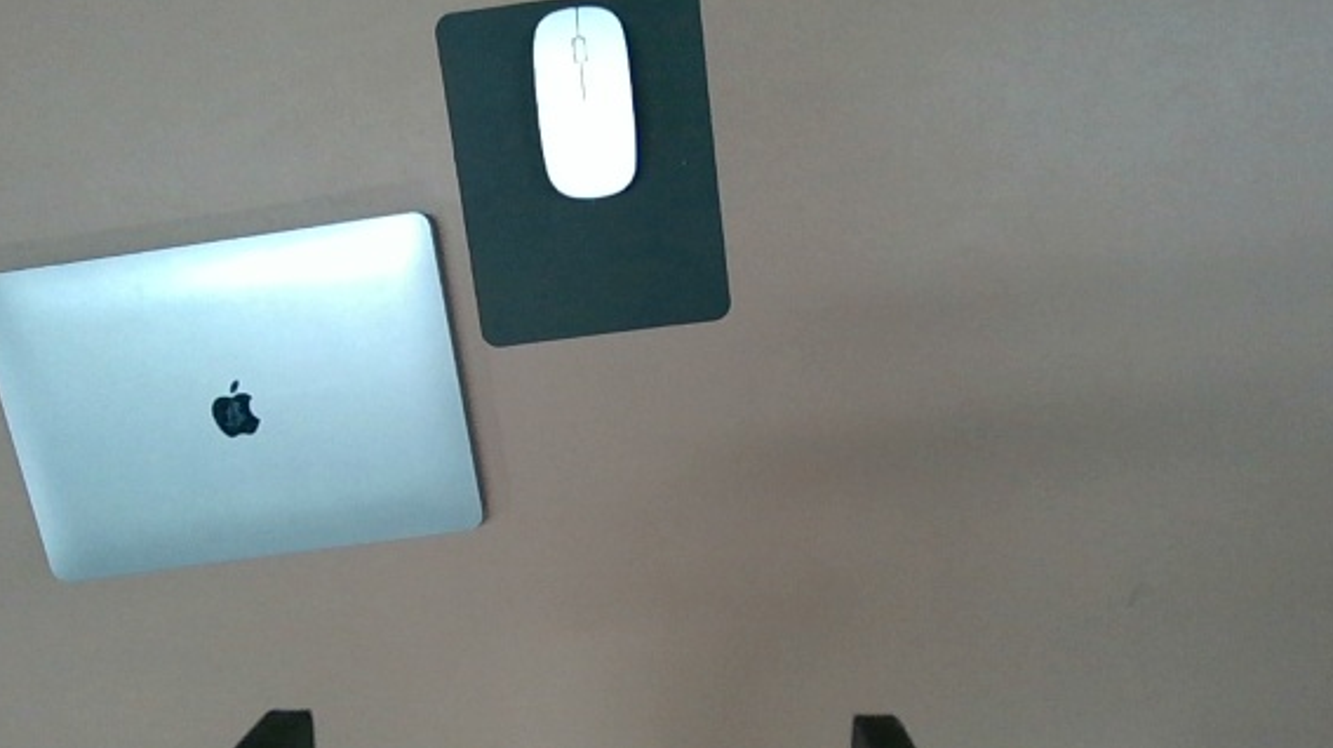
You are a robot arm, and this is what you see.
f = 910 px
Input: If the closed silver laptop were pushed a little toward the right edge of the frame, would it get farther from the centre?
Output: no
Input: If this photo were cropped to just its left half, would most of the closed silver laptop survive the crop?
Output: yes
Input: A scan reads the image's pixels row by row starting from the top. Which does it reach first, the closed silver laptop or the white mouse?
Output: the white mouse
